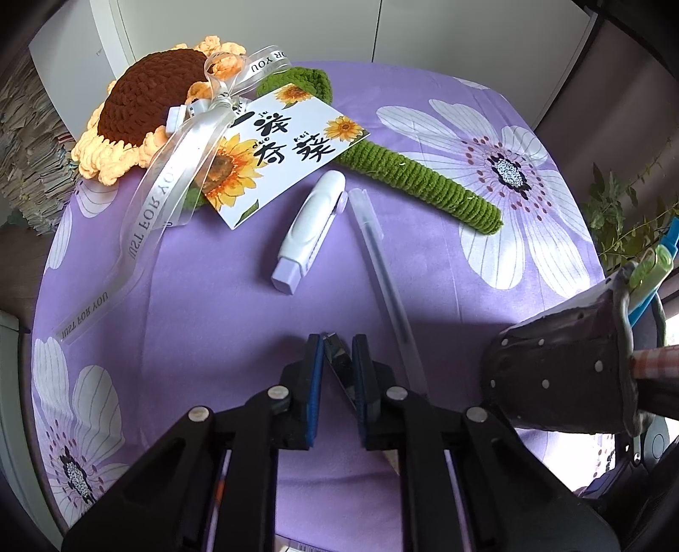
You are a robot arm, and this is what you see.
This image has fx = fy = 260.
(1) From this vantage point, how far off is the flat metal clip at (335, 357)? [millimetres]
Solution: Roughly 128 millimetres.
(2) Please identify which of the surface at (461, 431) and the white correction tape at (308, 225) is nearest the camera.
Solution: The surface at (461, 431).
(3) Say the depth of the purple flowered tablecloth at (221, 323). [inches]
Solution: Roughly 5.3 inches.
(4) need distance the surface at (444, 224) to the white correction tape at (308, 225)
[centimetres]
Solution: Roughly 9.6 centimetres.
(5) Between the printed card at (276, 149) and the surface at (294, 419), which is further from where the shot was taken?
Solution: The printed card at (276, 149).
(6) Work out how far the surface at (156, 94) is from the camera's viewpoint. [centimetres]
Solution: Roughly 13.2 centimetres.
